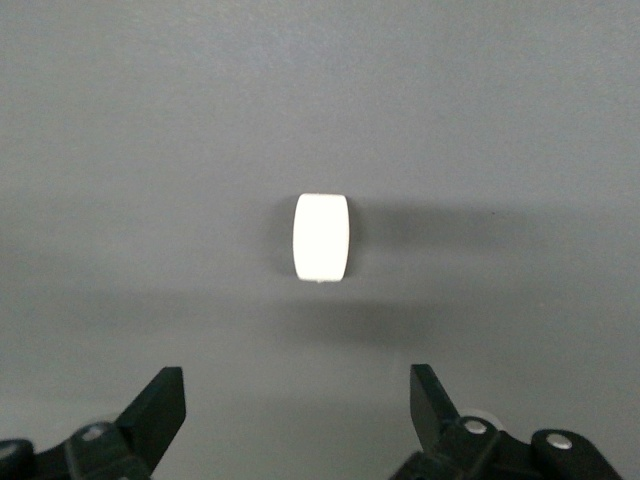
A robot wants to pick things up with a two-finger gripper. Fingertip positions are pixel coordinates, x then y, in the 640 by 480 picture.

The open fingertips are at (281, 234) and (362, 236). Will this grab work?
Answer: Yes

